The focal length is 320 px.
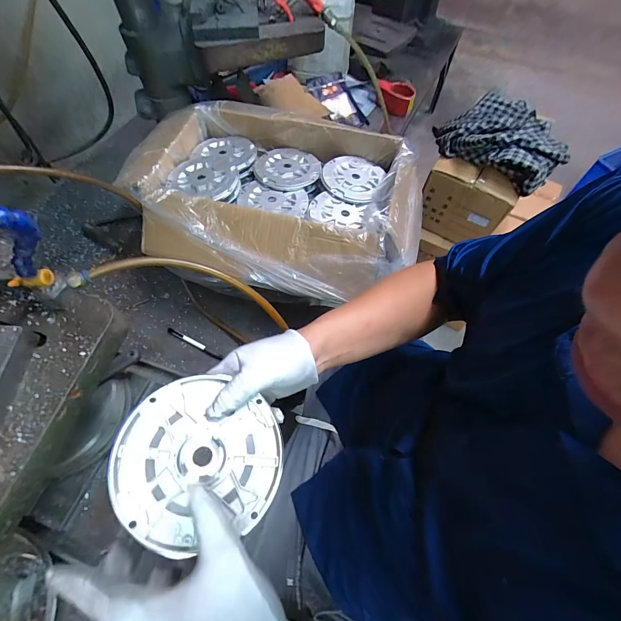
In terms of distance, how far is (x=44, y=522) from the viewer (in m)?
0.468

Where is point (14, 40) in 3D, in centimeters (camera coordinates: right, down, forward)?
(-74.6, -67.9, 81.7)

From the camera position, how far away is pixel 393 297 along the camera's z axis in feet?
1.280

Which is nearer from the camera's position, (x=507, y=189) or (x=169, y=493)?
(x=169, y=493)

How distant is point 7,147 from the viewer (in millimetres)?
870

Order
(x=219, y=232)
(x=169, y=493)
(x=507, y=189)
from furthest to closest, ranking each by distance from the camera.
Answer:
1. (x=507, y=189)
2. (x=219, y=232)
3. (x=169, y=493)

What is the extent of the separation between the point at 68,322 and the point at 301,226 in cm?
34.6

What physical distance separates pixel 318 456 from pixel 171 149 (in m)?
0.649

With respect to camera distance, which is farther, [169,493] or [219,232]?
[219,232]

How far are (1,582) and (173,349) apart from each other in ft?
1.351

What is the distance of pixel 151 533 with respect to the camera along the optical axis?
0.845ft

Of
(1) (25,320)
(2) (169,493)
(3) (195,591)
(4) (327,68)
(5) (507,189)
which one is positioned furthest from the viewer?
(4) (327,68)

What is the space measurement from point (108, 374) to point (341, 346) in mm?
382

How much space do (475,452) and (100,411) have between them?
1.687ft

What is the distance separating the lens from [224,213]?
1.828ft

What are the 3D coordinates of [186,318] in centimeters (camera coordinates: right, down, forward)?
(-26.7, 1.6, 69.7)

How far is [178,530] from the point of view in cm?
26.5

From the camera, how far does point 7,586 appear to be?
1.589 feet

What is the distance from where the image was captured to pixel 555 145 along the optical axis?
33.24 inches

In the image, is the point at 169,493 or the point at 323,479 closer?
the point at 169,493

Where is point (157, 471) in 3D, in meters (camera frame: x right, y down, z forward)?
(-0.128, 0.134, 0.271)

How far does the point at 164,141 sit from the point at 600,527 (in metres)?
0.857

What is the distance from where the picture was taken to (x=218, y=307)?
0.698 meters
